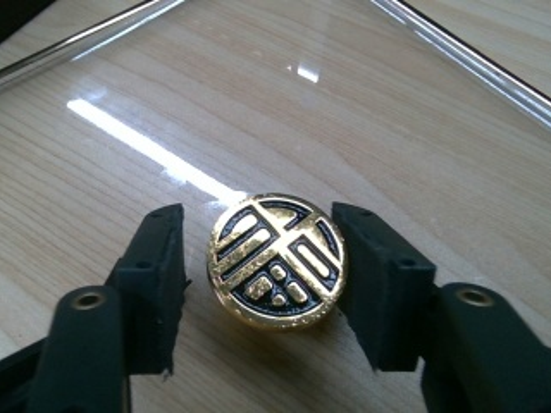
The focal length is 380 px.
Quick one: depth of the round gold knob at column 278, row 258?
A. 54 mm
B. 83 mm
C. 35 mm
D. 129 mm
B
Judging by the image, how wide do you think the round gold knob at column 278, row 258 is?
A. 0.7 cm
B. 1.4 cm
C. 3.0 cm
C
